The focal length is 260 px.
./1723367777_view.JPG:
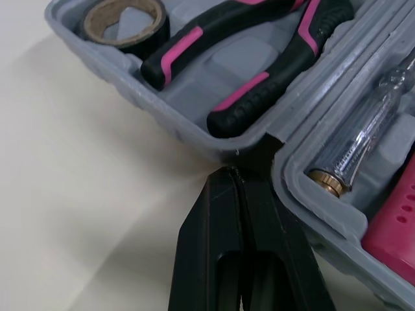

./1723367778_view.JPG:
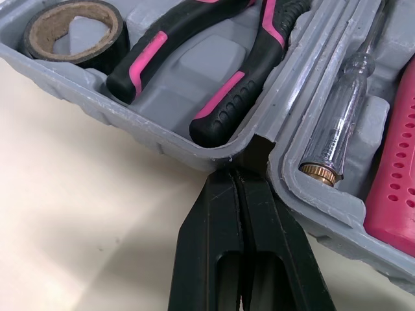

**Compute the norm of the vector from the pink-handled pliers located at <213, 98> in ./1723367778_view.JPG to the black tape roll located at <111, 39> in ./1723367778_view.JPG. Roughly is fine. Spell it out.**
Fifty-two millimetres.

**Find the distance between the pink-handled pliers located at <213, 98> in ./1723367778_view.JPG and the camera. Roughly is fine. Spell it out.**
Ninety-four millimetres.

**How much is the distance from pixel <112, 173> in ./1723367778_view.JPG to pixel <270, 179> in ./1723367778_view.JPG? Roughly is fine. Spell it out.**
Seventy millimetres.

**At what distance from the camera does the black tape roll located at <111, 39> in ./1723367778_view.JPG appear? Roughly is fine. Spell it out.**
One hundred six millimetres.

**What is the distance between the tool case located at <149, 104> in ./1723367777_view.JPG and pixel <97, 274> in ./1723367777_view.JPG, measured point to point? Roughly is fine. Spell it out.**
Sixty-three millimetres.

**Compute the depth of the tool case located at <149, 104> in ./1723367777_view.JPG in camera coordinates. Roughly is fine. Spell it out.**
Ninety-six millimetres.

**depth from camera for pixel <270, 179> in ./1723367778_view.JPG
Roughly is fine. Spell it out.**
Seventy-seven millimetres.

